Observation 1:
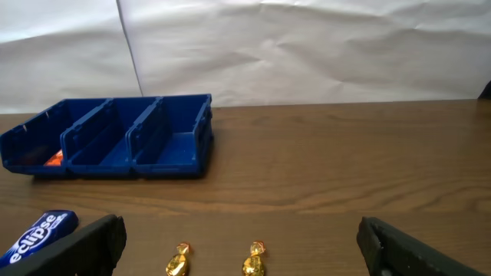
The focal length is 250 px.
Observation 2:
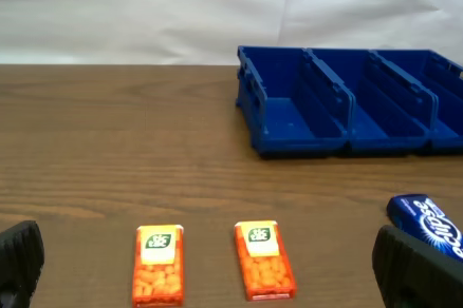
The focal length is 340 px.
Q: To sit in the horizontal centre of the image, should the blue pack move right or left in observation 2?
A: left
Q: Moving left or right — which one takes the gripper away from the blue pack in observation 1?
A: right
